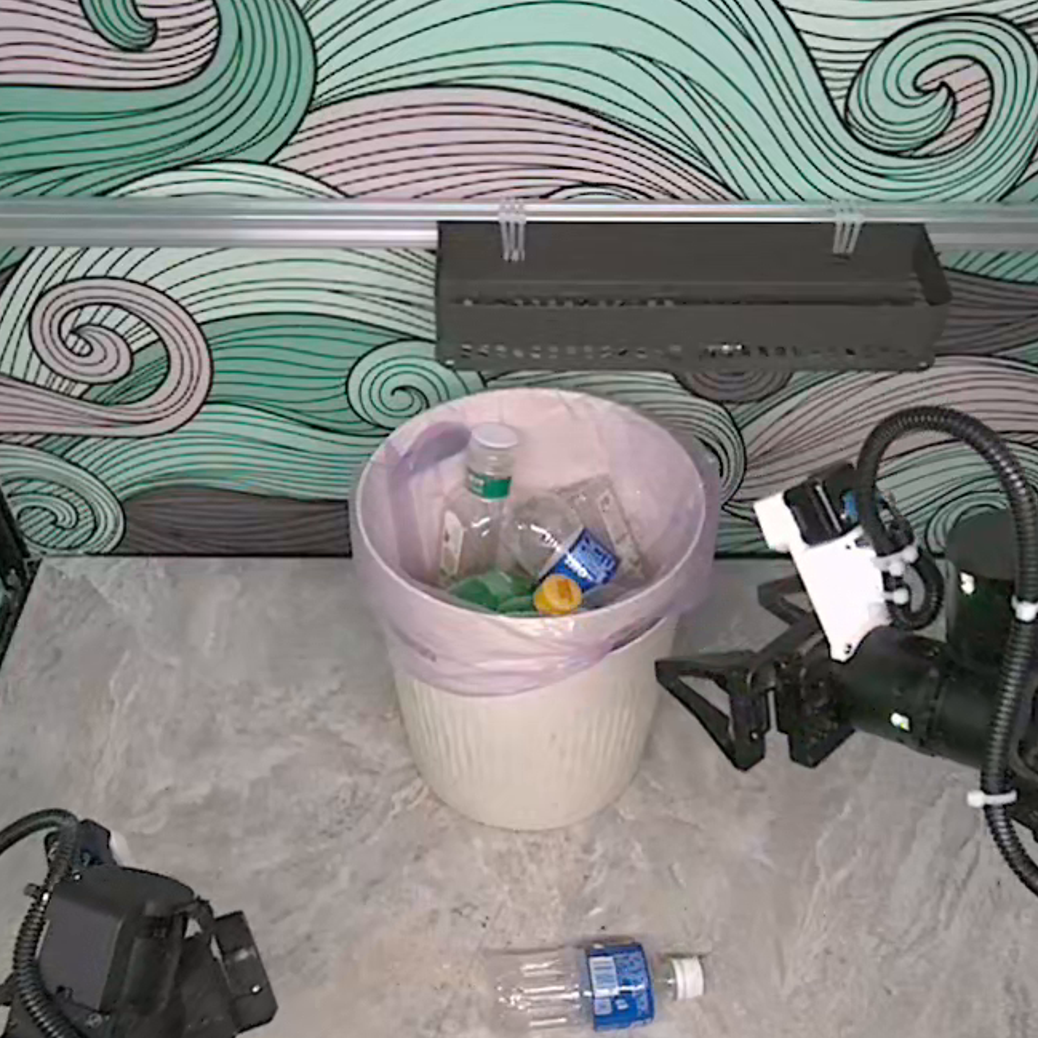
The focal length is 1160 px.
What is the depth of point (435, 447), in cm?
95.1
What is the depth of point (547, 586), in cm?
80.1
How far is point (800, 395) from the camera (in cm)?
113.3
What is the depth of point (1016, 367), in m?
1.10
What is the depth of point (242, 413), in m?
1.14
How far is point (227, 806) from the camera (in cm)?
104.0
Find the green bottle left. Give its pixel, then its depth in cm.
(501, 592), 92.1 cm
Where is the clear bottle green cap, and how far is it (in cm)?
(483, 542), 97.1 cm
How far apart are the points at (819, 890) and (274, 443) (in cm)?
67.8
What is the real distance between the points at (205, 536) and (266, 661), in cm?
18.7
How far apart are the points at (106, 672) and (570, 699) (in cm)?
54.4
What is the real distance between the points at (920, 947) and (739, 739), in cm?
45.4
